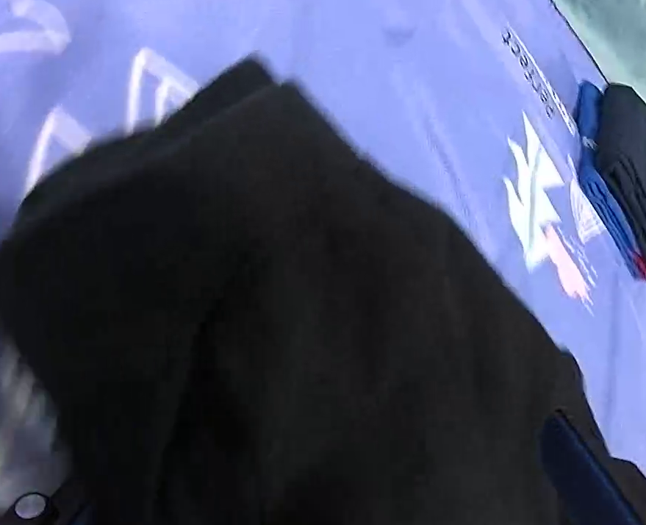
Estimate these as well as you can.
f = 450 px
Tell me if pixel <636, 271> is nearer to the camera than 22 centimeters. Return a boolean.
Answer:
false
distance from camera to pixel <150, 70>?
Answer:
About 15.2 centimeters from the camera.
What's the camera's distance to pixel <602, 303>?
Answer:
Roughly 41.9 centimeters from the viewpoint.
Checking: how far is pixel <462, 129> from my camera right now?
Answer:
Maybe 30.4 centimeters.
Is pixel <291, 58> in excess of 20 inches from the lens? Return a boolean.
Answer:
false
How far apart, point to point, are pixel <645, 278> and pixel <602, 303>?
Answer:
Roughly 17.8 centimeters.
